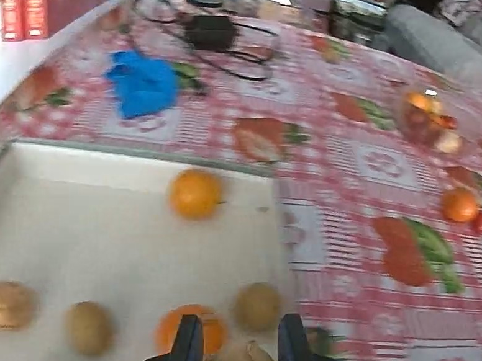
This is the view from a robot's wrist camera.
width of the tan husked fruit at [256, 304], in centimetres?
I'd put it at 2.6 centimetres.

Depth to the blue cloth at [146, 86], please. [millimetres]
381 millimetres or so.

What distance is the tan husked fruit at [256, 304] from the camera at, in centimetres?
That's 20.9 centimetres.

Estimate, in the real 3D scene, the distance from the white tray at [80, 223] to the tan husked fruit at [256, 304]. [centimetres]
About 13.3 centimetres, straight-line.

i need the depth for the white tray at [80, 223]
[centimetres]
It's about 24.8 centimetres away.

